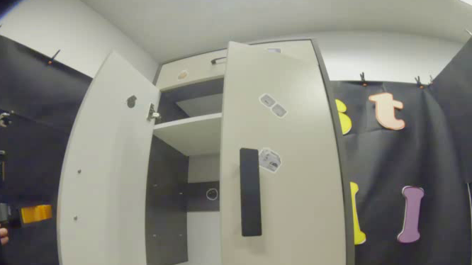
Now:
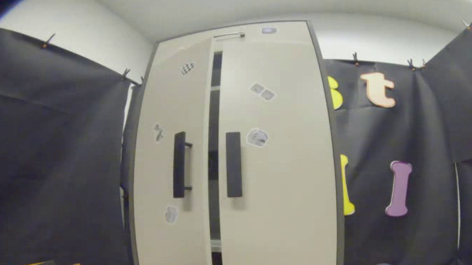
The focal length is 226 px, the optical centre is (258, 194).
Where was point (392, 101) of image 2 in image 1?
[401, 123]
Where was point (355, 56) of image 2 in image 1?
[362, 76]
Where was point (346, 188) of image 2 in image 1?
[357, 216]
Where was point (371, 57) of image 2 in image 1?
[379, 76]
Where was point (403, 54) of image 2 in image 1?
[411, 72]
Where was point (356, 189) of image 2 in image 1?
[368, 217]
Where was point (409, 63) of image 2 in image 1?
[416, 80]
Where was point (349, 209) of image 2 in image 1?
[360, 238]
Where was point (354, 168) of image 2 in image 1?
[364, 196]
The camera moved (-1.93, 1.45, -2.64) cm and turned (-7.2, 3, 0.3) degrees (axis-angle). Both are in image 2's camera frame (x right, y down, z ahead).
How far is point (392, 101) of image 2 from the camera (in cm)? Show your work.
Match in image 1: (401, 123)
Lens distortion: too large to triangulate
Depth: about 97.8 cm
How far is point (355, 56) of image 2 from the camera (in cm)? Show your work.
Match in image 1: (362, 76)
Lens distortion: too large to triangulate
Depth: about 104.4 cm
